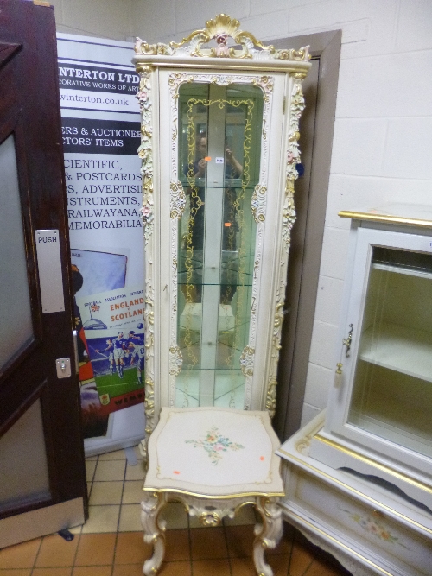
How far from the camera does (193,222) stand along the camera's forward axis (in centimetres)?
167

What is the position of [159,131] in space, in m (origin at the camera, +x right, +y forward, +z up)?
(-0.20, 1.46, 0.54)

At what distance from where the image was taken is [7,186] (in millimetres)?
1354

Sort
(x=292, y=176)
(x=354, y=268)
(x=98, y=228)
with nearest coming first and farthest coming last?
1. (x=354, y=268)
2. (x=292, y=176)
3. (x=98, y=228)

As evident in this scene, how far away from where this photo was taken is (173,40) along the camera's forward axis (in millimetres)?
2000

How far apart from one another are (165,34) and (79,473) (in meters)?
2.03

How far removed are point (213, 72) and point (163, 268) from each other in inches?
27.6

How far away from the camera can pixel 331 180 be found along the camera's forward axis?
64.3 inches

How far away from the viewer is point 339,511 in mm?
1452

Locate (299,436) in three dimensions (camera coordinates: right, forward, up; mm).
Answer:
(315, 1595, -562)

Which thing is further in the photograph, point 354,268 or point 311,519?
point 311,519

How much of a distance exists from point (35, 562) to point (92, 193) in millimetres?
1513

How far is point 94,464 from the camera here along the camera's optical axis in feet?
7.13

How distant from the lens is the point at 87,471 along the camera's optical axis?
2.12 meters

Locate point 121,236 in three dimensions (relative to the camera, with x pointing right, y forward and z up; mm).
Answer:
(-446, 1990, 245)

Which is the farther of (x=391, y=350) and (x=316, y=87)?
(x=316, y=87)

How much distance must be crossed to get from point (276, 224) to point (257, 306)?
1.08ft

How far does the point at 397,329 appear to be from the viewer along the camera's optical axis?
1369 mm

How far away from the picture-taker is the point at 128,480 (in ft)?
6.77

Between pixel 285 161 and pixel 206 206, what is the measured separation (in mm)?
358

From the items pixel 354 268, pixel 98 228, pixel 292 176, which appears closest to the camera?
pixel 354 268

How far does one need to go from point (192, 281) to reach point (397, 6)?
46.4 inches
